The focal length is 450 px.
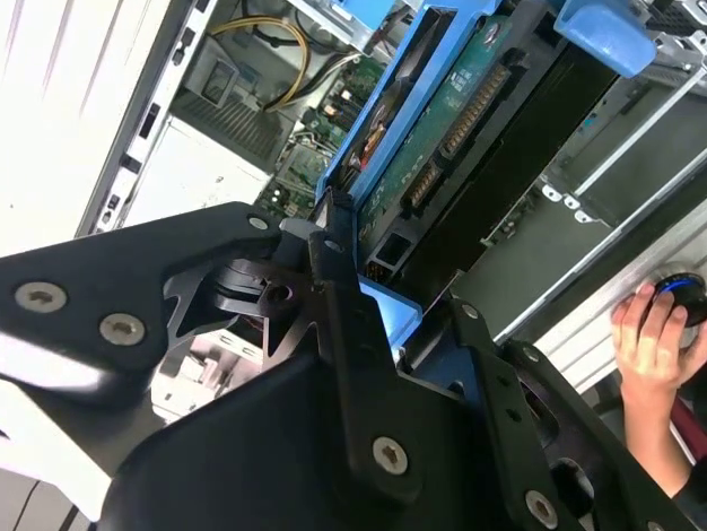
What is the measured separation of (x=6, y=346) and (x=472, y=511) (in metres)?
0.071

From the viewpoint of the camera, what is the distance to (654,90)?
402mm

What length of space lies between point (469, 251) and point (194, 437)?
0.288ft

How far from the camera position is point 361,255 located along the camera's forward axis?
0.430ft

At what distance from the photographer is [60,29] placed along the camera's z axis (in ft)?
1.378

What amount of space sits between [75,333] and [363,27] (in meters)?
0.263

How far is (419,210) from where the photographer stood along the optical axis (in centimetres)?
12.2

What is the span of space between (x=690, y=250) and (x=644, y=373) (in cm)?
16.0

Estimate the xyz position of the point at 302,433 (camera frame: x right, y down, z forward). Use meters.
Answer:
(-0.008, 0.026, 0.069)

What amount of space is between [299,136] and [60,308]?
40.3cm

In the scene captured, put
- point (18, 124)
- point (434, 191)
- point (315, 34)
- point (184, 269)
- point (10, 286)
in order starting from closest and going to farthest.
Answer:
1. point (10, 286)
2. point (184, 269)
3. point (434, 191)
4. point (315, 34)
5. point (18, 124)

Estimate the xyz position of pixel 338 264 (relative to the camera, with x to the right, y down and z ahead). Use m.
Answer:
(-0.004, 0.000, 0.108)

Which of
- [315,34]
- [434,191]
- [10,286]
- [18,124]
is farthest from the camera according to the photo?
[18,124]

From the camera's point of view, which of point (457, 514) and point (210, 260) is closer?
point (457, 514)

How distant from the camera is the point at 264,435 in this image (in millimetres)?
65

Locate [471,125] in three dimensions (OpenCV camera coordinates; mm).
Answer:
(30, -35, 112)

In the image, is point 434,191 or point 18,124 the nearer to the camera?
point 434,191

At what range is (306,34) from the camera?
411 mm

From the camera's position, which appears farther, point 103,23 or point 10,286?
point 103,23

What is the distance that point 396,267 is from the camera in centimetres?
12.9

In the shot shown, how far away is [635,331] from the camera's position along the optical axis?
0.544m

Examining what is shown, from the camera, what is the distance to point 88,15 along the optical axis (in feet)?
1.357

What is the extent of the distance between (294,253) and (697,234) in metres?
0.581
